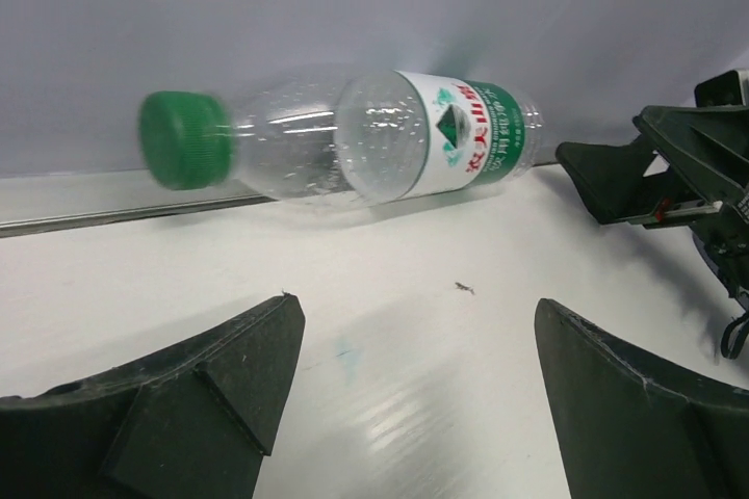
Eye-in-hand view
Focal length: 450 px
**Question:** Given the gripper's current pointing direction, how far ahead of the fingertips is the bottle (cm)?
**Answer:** 5.9 cm

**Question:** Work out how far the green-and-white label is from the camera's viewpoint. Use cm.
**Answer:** 22.8 cm

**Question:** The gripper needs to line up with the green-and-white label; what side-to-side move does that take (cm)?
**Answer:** right 2.6 cm

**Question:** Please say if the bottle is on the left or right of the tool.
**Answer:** left

